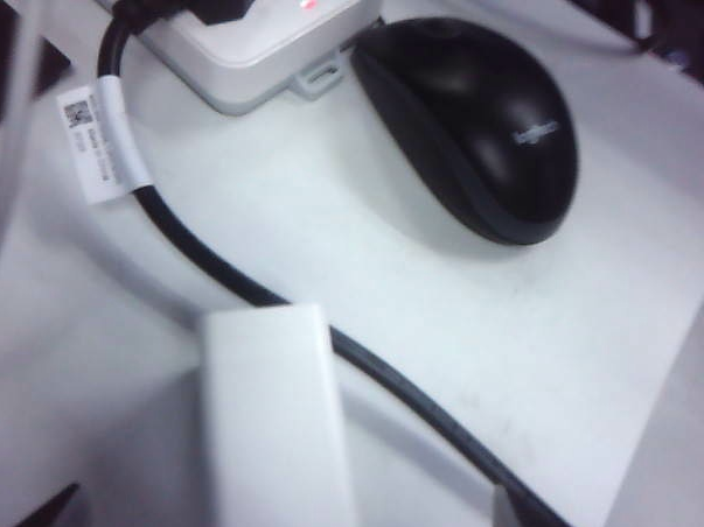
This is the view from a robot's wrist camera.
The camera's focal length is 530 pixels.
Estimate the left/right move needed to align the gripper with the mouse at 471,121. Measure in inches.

2.1 in right.

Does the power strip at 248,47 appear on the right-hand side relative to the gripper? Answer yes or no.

No.

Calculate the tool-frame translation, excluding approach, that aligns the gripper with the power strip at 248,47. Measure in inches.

0.9 in left and 2.4 in up.

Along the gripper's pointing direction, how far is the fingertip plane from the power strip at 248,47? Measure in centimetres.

13.3 cm.

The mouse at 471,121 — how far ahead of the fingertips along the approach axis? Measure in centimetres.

12.1 cm.

